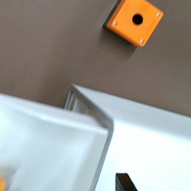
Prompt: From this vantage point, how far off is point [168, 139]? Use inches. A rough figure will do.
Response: It's roughly 11 inches from the lens.

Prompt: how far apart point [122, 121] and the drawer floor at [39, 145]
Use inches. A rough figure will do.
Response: About 5 inches, straight-line.

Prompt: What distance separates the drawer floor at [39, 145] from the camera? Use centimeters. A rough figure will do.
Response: It's roughly 32 centimeters from the lens.

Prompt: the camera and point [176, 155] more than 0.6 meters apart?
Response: no

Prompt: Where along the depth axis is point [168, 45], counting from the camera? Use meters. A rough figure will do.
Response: Roughly 0.56 meters.

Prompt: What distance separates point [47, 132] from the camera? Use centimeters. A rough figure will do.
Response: 31 centimeters from the camera.

